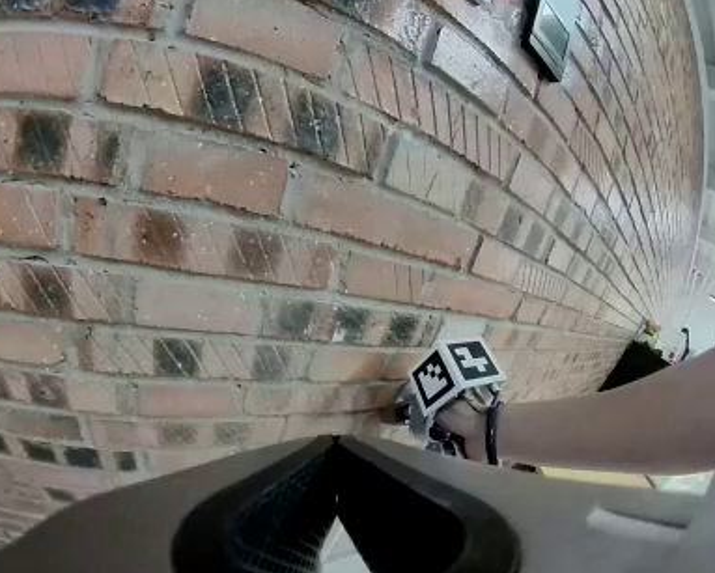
Question: Would you say the spot at [568, 168] sits under 190 mm away from the camera?
Answer: no

Question: Find the depth of the spot at [135, 420]. (Unit: millimetres) No need to be exact.
Answer: approx. 239 mm

Question: What's the distance from my viewpoint to the spot at [547, 368] in millimetres? No need to be exact.
Answer: approx. 741 mm

